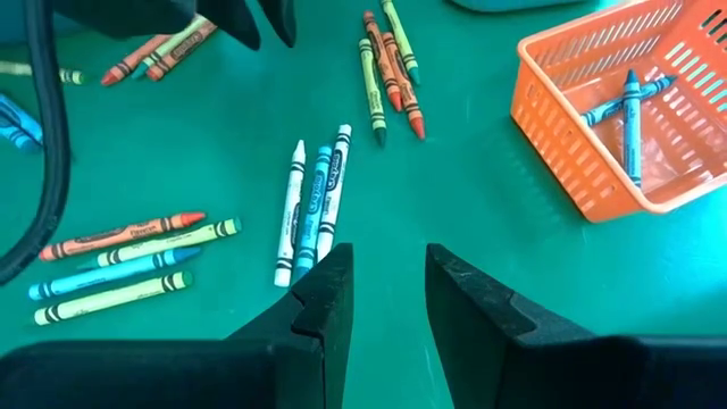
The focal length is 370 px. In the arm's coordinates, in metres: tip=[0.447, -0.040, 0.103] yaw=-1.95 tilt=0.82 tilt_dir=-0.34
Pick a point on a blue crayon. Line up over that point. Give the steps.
Blue crayon: at (43, 290)
Spot straight below the gripper: (388, 318)
Gap right in the image ≈ -0.187 m
Gap up in the image ≈ 0.012 m
Image right, in the arm's axes = (cos(yaw), sin(yaw)) = (cos(-1.95), sin(-1.95)) = (-0.370, -0.929)
Image up, in the arm's axes = (-sin(yaw), cos(yaw)) = (0.929, -0.370)
Move = gap right × image right + gap up × image up = -0.187 × (-0.370, -0.929) + 0.012 × (0.929, -0.370) = (0.080, 0.169) m
Target = tip + move = (0.447, -0.040) + (0.080, 0.169) = (0.527, 0.129) m
Length of the move = √(0.080² + 0.169²) = 0.187 m
Lined up before the move (within 0.02 m)? 0.187 ≥ 0.02, so no
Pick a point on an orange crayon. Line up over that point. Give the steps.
Orange crayon: at (369, 23)
Spot straight below the gripper: (388, 318)
Gap right in the image ≈ -0.009 m
Gap up in the image ≈ 0.209 m
Image right, in the arm's axes = (cos(yaw), sin(yaw)) = (cos(-1.95), sin(-1.95)) = (-0.370, -0.929)
Image up, in the arm's axes = (-sin(yaw), cos(yaw)) = (0.929, -0.370)
Move = gap right × image right + gap up × image up = -0.009 × (-0.370, -0.929) + 0.209 × (0.929, -0.370) = (0.197, -0.069) m
Target = tip + move = (0.447, -0.040) + (0.197, -0.069) = (0.644, -0.109) m
Length of the move = √(0.197² + (-0.069)²) = 0.209 m
Lined up before the move (within 0.02 m)? 0.209 ≥ 0.02, so no
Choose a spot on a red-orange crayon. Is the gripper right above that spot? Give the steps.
Red-orange crayon: at (157, 226)
Spot straight below the gripper: (388, 318)
Gap right in the image ≈ -0.132 m
Gap up in the image ≈ 0.048 m
Image right, in the arm's axes = (cos(yaw), sin(yaw)) = (cos(-1.95), sin(-1.95)) = (-0.370, -0.929)
Image up, in the arm's axes = (-sin(yaw), cos(yaw)) = (0.929, -0.370)
Move = gap right × image right + gap up × image up = -0.132 × (-0.370, -0.929) + 0.048 × (0.929, -0.370) = (0.093, 0.105) m
Target = tip + move = (0.447, -0.040) + (0.093, 0.105) = (0.540, 0.065) m
Length of the move = √(0.093² + 0.105²) = 0.140 m
Lined up (within 0.02 m)? 0.140 ≥ 0.02, so no
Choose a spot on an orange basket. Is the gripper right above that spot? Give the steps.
Orange basket: at (660, 38)
Spot straight below the gripper: (388, 318)
Gap right in the image ≈ 0.191 m
Gap up in the image ≈ 0.182 m
Image right, in the arm's axes = (cos(yaw), sin(yaw)) = (cos(-1.95), sin(-1.95)) = (-0.370, -0.929)
Image up, in the arm's axes = (-sin(yaw), cos(yaw)) = (0.929, -0.370)
Move = gap right × image right + gap up × image up = 0.191 × (-0.370, -0.929) + 0.182 × (0.929, -0.370) = (0.098, -0.245) m
Target = tip + move = (0.447, -0.040) + (0.098, -0.245) = (0.545, -0.285) m
Length of the move = √(0.098² + (-0.245)²) = 0.264 m
Lined up (within 0.02 m)? 0.264 ≥ 0.02, so no
